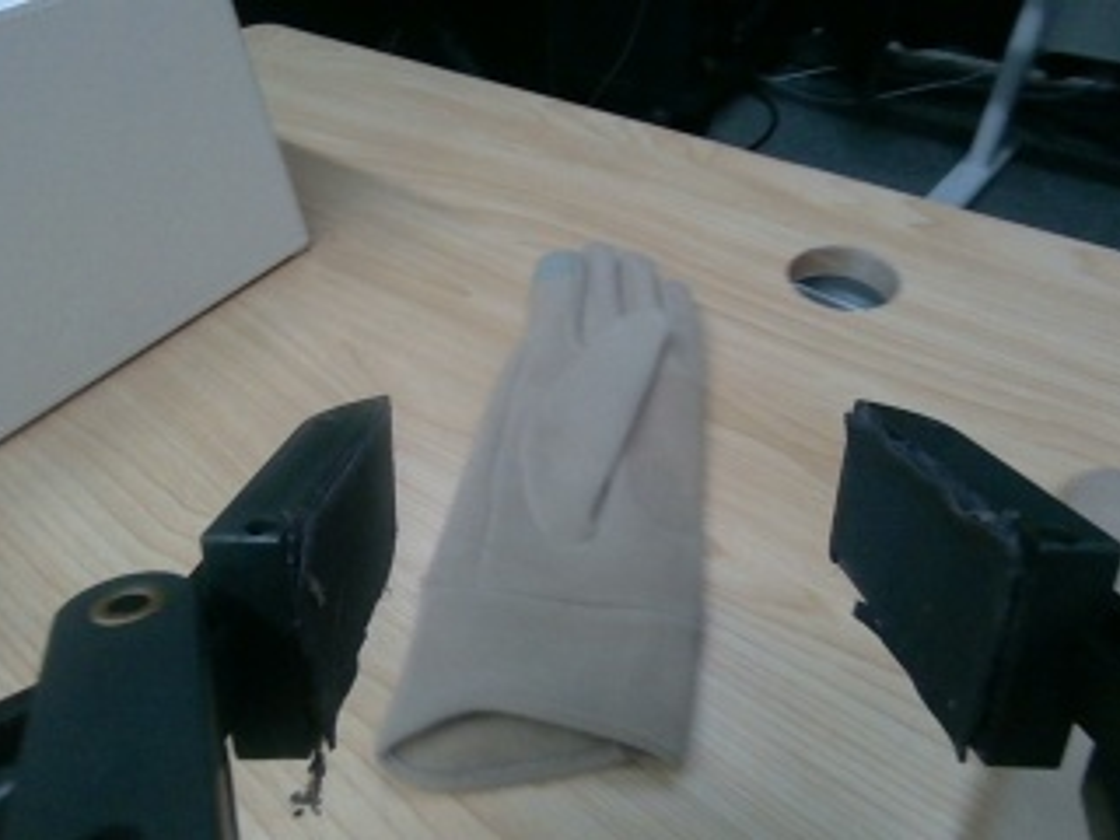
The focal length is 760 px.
the nearer-centre glove measured width: 9.3 cm.
the nearer-centre glove at x=589, y=509 distance from the white open box at x=12, y=225: 23.9 cm.
the white open box distance from viewpoint: 28.3 cm.
